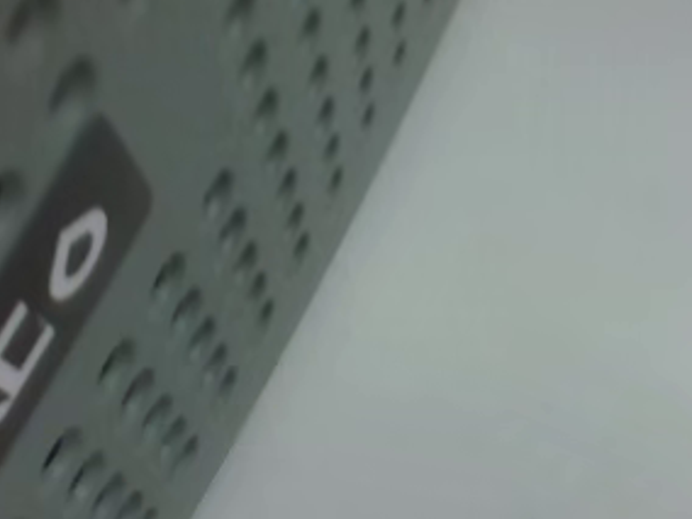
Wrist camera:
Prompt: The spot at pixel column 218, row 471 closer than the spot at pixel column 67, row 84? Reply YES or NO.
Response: NO

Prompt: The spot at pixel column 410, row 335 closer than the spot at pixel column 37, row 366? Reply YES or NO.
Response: NO

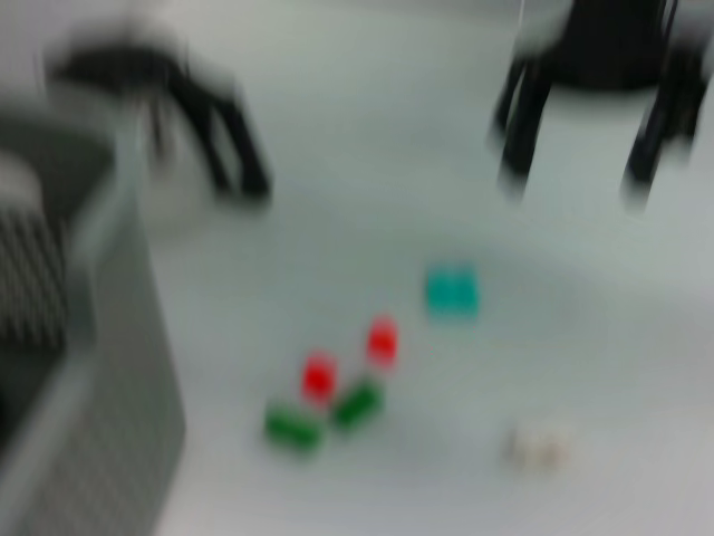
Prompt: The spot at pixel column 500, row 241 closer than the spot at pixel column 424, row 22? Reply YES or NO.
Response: YES

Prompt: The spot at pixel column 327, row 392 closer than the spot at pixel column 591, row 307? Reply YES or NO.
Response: YES

